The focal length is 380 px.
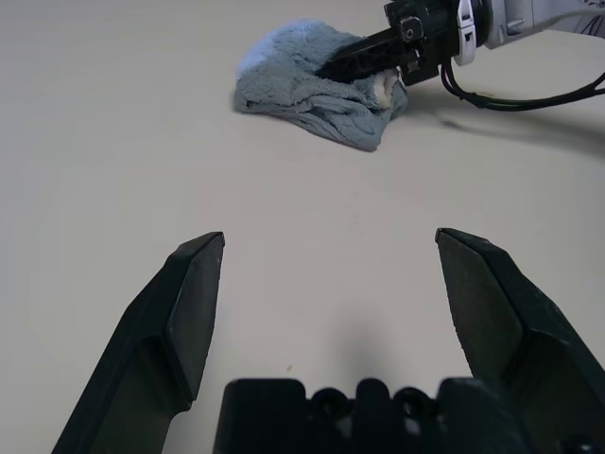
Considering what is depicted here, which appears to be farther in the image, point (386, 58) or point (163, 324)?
point (386, 58)

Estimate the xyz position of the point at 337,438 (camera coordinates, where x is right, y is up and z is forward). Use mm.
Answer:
(5, -29, 52)

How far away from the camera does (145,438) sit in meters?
0.073

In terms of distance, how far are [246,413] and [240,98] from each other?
12.38 inches

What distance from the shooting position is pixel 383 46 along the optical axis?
312 millimetres

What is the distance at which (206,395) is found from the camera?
0.149m

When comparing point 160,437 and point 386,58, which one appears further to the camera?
point 386,58

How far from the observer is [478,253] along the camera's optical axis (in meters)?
0.094

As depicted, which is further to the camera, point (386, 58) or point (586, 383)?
point (386, 58)

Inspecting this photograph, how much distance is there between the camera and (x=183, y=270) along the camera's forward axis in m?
0.090

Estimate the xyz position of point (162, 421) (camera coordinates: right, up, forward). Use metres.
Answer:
(-0.030, -0.042, 0.080)

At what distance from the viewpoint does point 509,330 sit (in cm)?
7.8

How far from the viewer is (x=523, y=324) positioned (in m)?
0.074

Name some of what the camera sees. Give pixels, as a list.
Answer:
- rag (316, 85)

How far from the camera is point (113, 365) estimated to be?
68 mm
